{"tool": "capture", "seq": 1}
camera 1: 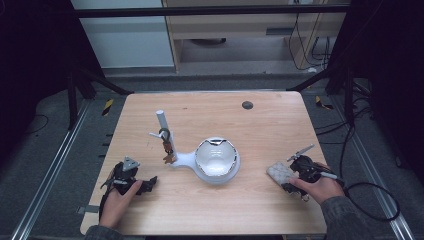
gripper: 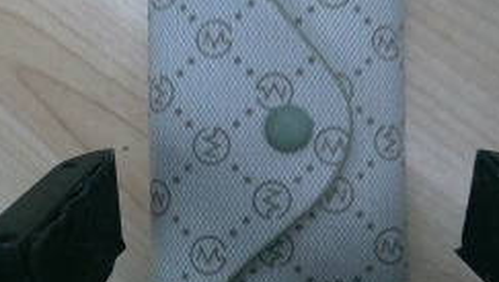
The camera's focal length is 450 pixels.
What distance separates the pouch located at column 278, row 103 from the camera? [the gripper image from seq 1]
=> 0.099 m
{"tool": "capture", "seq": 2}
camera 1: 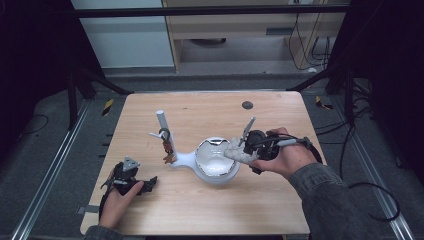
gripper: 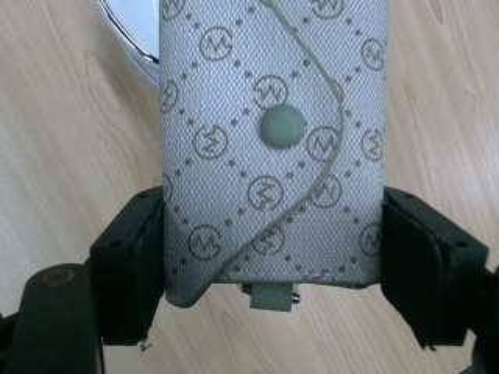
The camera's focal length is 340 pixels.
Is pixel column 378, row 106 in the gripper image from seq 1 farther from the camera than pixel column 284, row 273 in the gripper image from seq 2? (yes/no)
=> Yes
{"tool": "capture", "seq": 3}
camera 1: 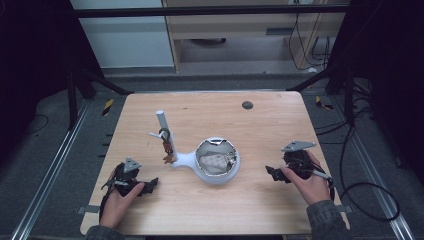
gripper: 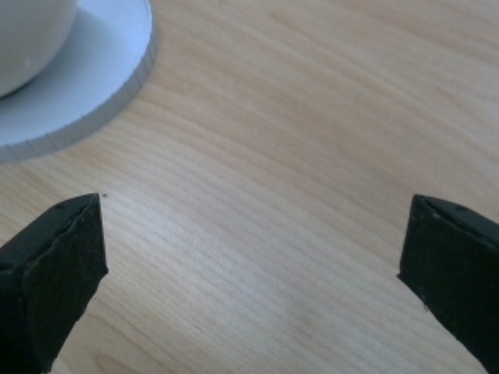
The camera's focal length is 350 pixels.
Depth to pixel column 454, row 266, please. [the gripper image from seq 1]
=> 0.123 m
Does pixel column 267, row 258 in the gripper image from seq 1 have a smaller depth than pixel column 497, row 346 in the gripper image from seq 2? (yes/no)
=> No
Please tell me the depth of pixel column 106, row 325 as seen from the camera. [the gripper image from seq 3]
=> 0.146 m
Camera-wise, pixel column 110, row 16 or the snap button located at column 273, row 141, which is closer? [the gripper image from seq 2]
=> The snap button located at column 273, row 141
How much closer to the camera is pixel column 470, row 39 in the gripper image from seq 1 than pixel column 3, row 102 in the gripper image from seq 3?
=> 0.051 m
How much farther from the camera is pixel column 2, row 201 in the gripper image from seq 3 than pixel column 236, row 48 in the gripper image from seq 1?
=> 0.066 m
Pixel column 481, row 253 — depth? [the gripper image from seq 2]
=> 0.065 m
